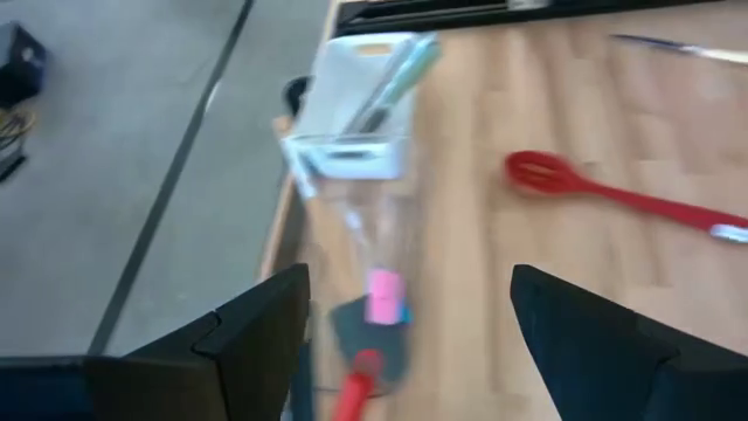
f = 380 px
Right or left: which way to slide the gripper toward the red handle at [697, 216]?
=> Confirmed: right.
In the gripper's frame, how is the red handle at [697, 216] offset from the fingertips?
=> Shift 31.9 cm to the right, 7.9 cm down and 26.7 cm forward.
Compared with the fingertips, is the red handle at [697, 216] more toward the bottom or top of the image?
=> The red handle at [697, 216] is nearer the top of the image than the fingertips.
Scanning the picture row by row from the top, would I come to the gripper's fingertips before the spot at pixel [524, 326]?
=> Yes.
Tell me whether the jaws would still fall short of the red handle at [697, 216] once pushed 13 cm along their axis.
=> Yes
